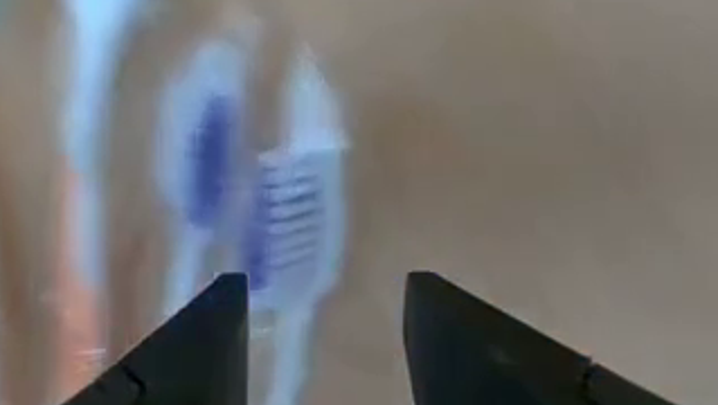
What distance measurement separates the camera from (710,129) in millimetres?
114

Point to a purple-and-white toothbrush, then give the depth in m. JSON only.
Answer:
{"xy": [300, 230], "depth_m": 0.132}

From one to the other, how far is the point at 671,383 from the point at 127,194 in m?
0.101

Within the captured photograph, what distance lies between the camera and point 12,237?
0.479ft

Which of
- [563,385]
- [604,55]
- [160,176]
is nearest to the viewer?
[563,385]

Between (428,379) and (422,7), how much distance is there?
2.23 inches

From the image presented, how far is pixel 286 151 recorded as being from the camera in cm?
12.8

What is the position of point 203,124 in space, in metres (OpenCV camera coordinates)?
(-0.028, -0.014, 0.129)

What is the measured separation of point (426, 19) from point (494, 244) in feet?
0.128

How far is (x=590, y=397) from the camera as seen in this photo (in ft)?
0.232

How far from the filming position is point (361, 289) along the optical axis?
0.440 feet

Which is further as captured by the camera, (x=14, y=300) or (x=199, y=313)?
(x=14, y=300)

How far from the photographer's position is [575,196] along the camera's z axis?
12.1cm

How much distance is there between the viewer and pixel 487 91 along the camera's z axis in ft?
0.388

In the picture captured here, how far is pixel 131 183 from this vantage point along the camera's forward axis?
13.6 cm

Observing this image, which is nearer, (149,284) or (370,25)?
(370,25)

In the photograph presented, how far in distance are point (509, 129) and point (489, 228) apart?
17 millimetres

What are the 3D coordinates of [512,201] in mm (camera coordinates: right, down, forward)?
(24, 0, 123)
